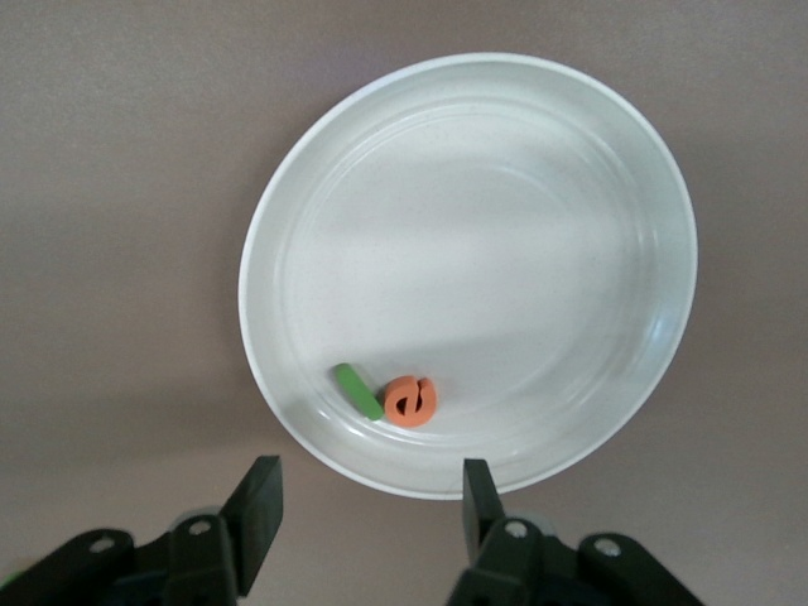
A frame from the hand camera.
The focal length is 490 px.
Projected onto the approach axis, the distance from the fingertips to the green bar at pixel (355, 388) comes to 0.068 m.
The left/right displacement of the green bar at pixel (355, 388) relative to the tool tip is 0.013 m left.
